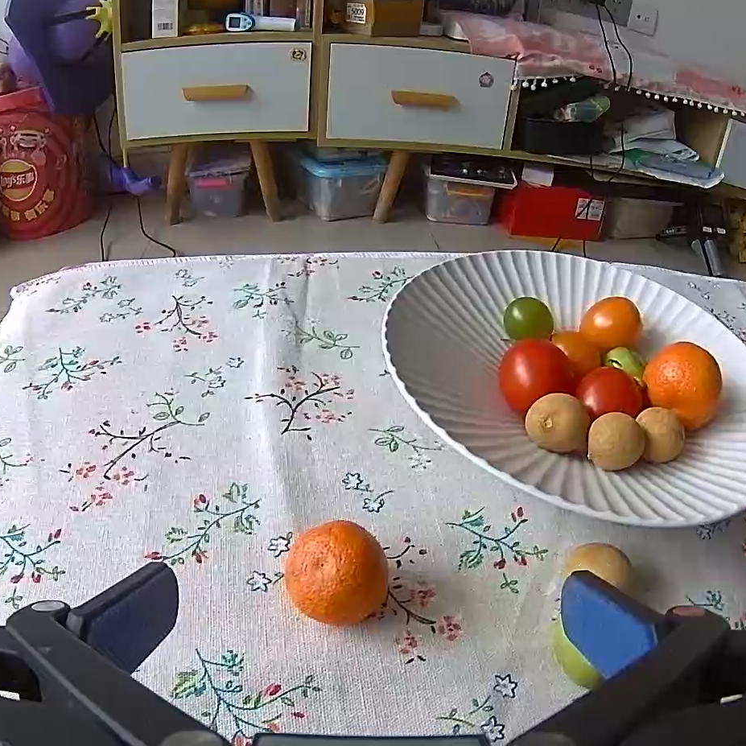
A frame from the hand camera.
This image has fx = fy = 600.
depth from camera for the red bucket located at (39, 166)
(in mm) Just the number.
1014
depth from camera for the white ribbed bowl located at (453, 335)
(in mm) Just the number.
304
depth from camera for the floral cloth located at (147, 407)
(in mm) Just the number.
286
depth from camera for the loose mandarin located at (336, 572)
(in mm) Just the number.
195
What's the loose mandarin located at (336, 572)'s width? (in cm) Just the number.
3.6
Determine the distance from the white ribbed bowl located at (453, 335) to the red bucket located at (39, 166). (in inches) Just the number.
44.6
